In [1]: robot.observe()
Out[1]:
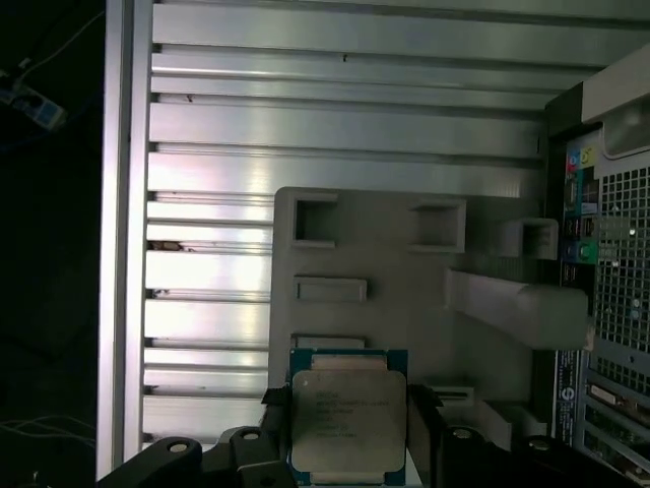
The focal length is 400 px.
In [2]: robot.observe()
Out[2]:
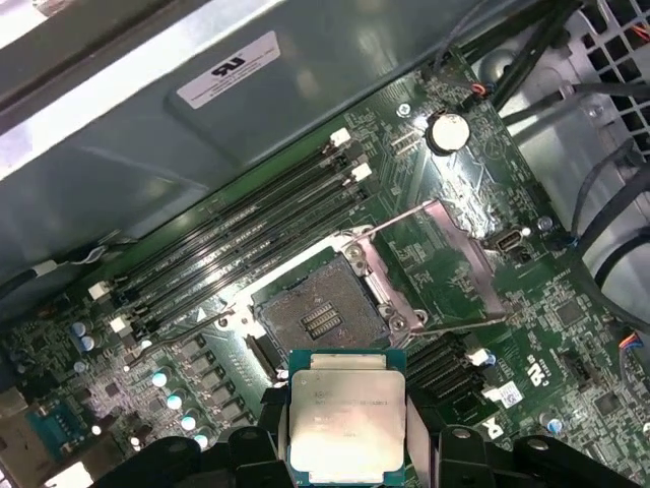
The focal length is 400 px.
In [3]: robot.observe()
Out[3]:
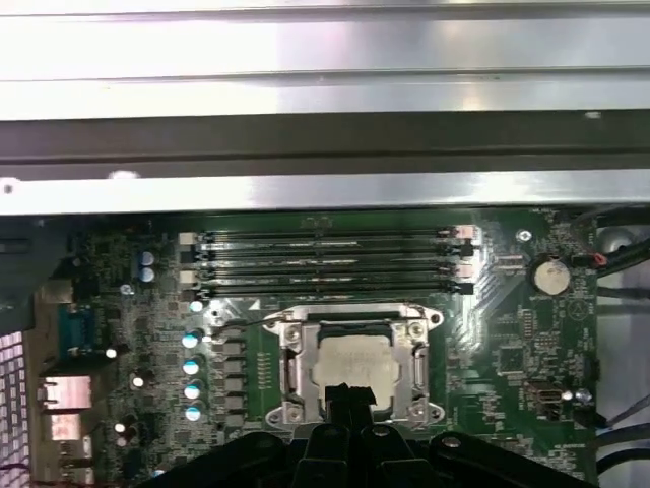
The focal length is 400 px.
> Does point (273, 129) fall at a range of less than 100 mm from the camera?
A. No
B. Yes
B
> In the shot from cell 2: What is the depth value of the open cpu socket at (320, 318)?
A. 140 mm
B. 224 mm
B
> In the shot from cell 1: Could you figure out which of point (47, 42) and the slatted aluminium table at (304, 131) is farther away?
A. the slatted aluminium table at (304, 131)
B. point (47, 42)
B
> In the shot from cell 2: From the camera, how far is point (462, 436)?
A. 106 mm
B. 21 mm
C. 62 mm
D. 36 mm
A
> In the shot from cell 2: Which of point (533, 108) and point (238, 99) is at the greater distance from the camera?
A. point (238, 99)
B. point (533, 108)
B
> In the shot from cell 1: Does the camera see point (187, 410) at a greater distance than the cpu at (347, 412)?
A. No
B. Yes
B
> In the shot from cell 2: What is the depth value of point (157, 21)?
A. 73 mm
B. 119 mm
A
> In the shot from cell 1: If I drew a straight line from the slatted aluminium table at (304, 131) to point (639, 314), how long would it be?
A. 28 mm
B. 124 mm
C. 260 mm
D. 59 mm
C
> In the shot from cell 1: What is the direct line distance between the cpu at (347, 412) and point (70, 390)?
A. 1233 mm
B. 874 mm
A
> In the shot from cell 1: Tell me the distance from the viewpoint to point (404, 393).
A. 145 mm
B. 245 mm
A
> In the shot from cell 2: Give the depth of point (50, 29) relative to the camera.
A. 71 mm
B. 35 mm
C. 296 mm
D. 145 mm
A
